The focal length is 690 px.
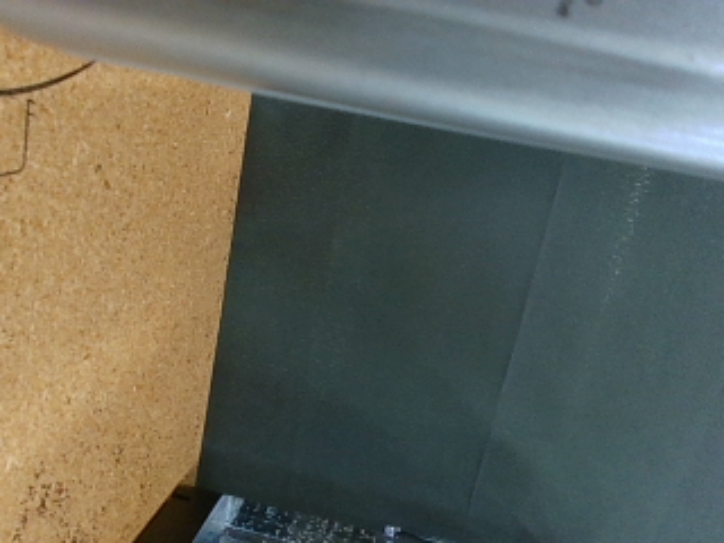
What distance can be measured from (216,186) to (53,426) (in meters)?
0.171

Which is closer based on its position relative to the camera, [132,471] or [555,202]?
[132,471]

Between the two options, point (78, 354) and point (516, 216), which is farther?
point (516, 216)

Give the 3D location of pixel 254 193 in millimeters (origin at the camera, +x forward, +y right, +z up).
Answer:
(442, -76, 48)

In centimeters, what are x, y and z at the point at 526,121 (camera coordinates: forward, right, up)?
(7.3, 1.6, 1.6)

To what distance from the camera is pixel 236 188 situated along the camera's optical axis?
43.9 centimetres

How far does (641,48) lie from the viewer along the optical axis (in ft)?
0.232

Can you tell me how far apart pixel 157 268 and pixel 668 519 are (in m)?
0.359

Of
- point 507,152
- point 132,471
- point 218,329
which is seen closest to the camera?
point 132,471

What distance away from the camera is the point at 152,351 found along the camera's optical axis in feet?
1.180

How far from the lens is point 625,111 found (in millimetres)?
73

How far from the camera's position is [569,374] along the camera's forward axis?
43.8 centimetres

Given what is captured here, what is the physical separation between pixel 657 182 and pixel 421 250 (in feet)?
0.466

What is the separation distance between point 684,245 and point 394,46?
38.2 cm

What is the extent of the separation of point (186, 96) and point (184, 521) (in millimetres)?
254

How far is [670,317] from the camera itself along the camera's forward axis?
41.9 centimetres

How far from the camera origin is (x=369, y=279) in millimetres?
444

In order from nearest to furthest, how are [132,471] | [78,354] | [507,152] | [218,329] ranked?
[78,354] → [132,471] → [507,152] → [218,329]

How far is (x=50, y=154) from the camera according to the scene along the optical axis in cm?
23.2

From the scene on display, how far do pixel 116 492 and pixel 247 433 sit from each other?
138 mm

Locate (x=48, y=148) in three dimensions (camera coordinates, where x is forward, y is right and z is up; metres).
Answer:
(0.230, -0.107, 0.040)

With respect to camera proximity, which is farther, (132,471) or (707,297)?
(707,297)

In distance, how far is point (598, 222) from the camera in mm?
412
